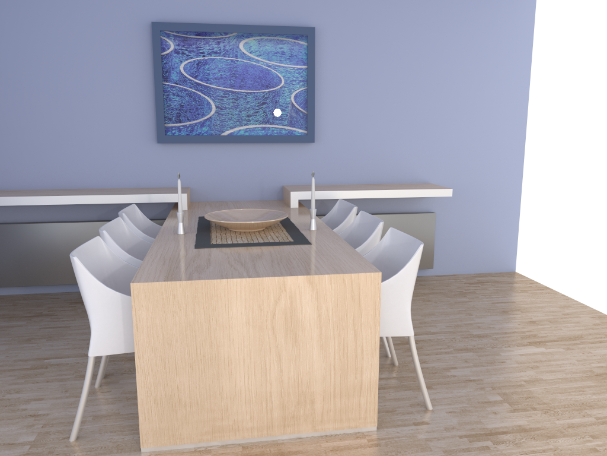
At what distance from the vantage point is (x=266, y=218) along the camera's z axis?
324cm

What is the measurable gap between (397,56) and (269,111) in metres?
1.17

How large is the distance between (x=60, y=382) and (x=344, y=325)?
1594mm

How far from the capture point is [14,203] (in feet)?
12.0

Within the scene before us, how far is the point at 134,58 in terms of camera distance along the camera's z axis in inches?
159

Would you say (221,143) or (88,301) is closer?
(88,301)

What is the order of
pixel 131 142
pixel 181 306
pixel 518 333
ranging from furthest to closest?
pixel 131 142 → pixel 518 333 → pixel 181 306

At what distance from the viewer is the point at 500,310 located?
386 centimetres

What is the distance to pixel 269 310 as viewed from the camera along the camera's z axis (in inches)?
83.9

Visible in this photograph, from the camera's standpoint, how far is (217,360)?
7.00ft

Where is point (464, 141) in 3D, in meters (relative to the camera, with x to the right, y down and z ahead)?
(1.41, -0.75, 4.60)

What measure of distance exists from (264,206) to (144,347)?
2111 millimetres

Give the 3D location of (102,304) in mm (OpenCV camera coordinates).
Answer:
(-833, 318, 2176)

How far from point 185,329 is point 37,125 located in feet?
9.03

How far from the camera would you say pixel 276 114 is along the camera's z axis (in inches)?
166

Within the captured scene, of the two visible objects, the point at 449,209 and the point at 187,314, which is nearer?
the point at 187,314

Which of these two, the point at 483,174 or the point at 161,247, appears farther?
the point at 483,174

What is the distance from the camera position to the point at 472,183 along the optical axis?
4682 mm

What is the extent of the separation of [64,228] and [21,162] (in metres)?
0.59

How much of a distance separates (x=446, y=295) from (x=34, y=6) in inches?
150

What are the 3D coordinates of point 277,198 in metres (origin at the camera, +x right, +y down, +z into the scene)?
(-0.22, -0.25, 4.42)

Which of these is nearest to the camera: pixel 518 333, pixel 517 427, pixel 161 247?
pixel 517 427

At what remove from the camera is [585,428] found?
2.32 metres
